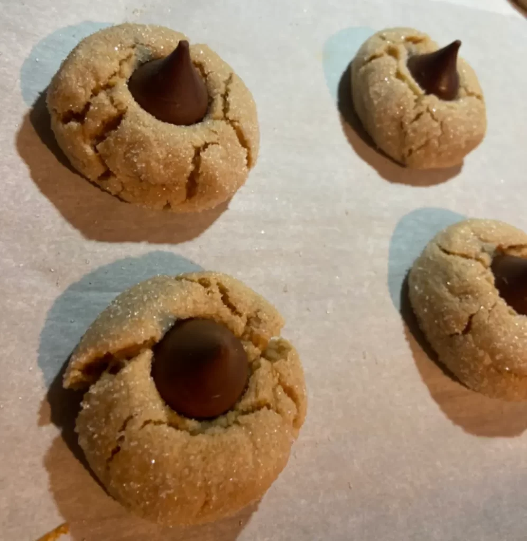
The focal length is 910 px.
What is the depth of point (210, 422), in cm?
20.4
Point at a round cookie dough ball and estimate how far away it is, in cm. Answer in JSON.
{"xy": [165, 436], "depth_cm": 19.7}
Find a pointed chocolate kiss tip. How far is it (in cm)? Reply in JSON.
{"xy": [171, 88], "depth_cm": 22.2}
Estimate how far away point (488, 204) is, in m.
0.279
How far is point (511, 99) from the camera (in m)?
0.302
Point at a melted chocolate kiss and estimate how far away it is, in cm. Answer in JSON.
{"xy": [200, 369], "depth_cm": 19.5}
